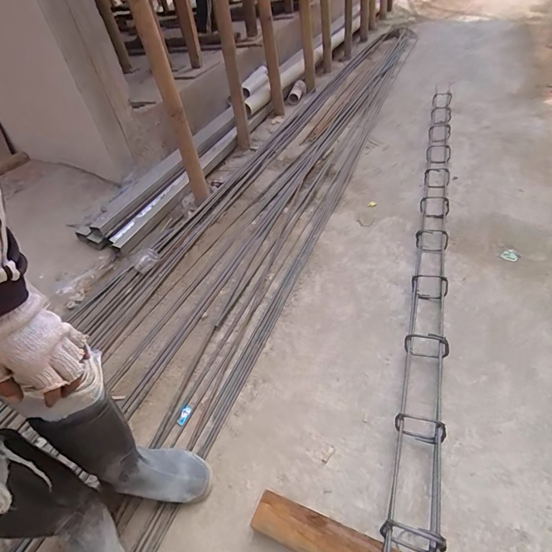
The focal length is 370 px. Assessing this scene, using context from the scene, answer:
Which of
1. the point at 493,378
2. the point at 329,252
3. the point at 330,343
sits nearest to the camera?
the point at 493,378

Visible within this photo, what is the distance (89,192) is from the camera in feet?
6.047

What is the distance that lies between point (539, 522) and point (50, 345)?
0.909m

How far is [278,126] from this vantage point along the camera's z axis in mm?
2593

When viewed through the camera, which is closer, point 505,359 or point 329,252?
point 505,359

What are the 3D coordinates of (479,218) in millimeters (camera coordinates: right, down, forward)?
(803, -228, 1459)

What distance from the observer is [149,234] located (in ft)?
5.329

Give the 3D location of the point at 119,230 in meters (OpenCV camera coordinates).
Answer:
(-0.683, -0.200, 1.611)

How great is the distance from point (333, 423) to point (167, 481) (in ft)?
1.315

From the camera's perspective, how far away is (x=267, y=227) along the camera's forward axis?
5.212 feet

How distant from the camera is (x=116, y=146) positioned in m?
1.794

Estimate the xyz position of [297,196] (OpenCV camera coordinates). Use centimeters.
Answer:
(10.4, -38.7, 180.1)

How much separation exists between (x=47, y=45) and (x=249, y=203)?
1.014m

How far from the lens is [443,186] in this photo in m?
1.697

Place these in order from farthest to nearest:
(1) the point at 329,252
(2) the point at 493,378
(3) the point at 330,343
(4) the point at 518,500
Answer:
1. (1) the point at 329,252
2. (3) the point at 330,343
3. (2) the point at 493,378
4. (4) the point at 518,500

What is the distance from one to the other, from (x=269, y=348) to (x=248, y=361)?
0.071 metres

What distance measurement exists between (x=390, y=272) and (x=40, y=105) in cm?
172.4

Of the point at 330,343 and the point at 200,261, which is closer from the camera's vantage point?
the point at 330,343

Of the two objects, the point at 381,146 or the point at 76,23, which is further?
the point at 381,146

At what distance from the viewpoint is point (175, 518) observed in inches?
31.77

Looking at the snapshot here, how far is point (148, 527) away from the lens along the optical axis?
792 mm

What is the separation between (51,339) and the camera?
17.93 inches

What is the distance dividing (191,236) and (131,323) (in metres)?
0.505
